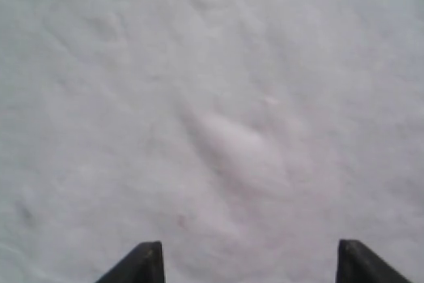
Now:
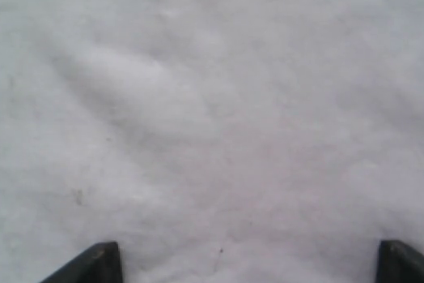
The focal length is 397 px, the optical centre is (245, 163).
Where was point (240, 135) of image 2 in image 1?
[309, 197]
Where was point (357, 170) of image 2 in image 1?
[397, 243]
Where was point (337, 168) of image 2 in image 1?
[381, 238]
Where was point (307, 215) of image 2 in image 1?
hidden
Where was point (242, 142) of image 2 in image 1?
[309, 203]
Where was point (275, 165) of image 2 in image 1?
[332, 226]
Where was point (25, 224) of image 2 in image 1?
[139, 233]
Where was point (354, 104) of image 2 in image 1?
[403, 190]
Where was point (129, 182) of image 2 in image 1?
[219, 217]
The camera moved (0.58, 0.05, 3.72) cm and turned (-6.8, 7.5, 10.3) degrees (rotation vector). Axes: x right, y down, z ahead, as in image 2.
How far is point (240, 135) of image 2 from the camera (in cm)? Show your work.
Same point in image 1: (309, 197)
Lens distortion: small
Corrected for the turn = (309, 197) rotated by (6.8, -7.5, -10.3) degrees = (257, 143)
Parallax in x = 257 - 240 = 17 px
Pixels from centre = 257 - 245 = 12 px
Depth = (focal length · move right - pixels from centre · move ahead) / parallax = (397 · 0.58 - 12 · 3.72) / 17 = (230.26 - 44.64) / 17 = 185.62 / 17 = 10.9 cm
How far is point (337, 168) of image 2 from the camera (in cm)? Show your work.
Same point in image 1: (381, 238)
Lens distortion: small
Corrected for the turn = (381, 238) rotated by (6.8, -7.5, -10.3) degrees = (331, 169)
Parallax in x = 331 - 337 = -6 px, too small to triangulate
Depth by eye ≈ 11.6 cm
